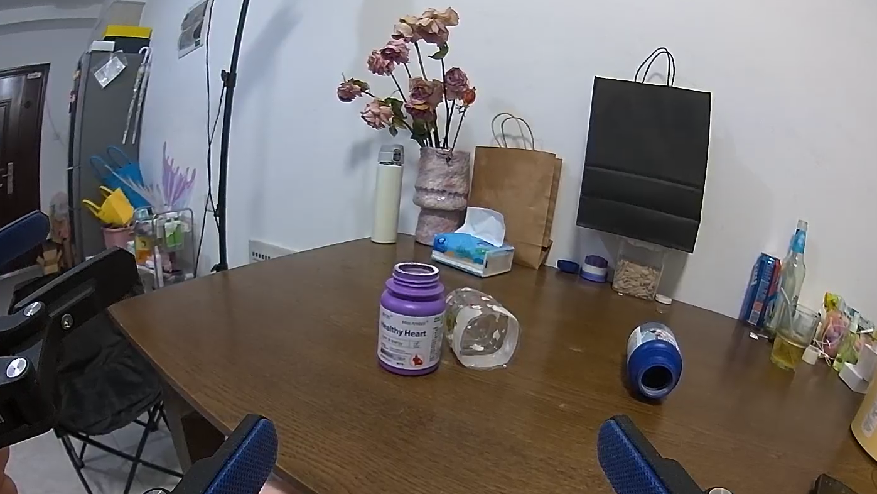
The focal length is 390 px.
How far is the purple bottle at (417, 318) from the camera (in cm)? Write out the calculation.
Actual span: about 5.8 cm
Edge pixels: (380, 316), (443, 320)
Span in the image = sqrt((443 - 380)^2 + (320 - 316)^2) = 63 px
Distance from the camera = focal length * actual span / span in the image = 390 * 5.8 / 63 = 35.9 cm
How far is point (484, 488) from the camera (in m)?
0.24
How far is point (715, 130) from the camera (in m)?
0.62
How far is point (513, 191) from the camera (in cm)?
84.2
